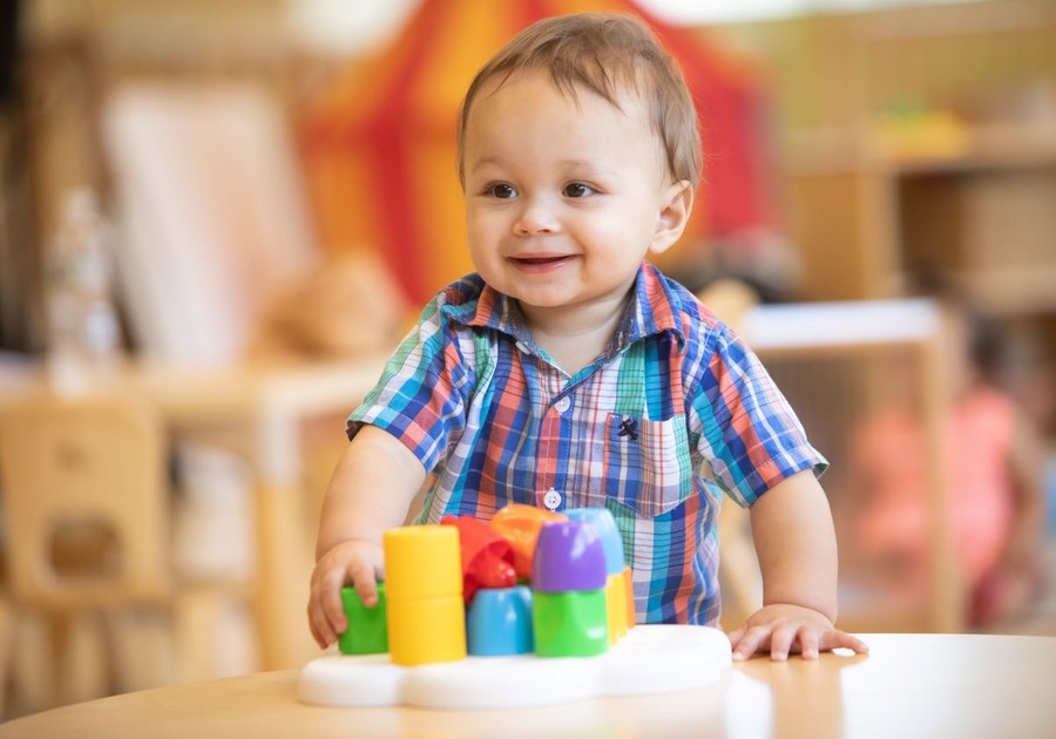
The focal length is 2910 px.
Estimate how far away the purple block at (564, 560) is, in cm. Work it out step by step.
Edges: (533, 556), (605, 556)
True size ≈ 3.7 cm
Size in the image = 605 - 533 = 72 px
Depth = focal length * true size / size in the image = 2910 * 3.7 / 72 = 149.5 cm
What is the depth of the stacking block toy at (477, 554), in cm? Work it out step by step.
Edges: (443, 518), (469, 603)
True size ≈ 4.7 cm
Size in the image = sqrt((469 - 443)^2 + (603 - 518)^2) = 89 px
Depth = focal length * true size / size in the image = 2910 * 4.7 / 89 = 153.7 cm
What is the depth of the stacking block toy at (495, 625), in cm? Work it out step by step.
Edges: (499, 588), (499, 656)
True size ≈ 3.6 cm
Size in the image = 656 - 588 = 68 px
Depth = focal length * true size / size in the image = 2910 * 3.6 / 68 = 154.1 cm
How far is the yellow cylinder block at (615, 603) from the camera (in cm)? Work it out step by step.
Edges: (612, 574), (616, 643)
True size ≈ 3.7 cm
Size in the image = sqrt((616 - 612)^2 + (643 - 574)^2) = 69 px
Depth = focal length * true size / size in the image = 2910 * 3.7 / 69 = 156.0 cm
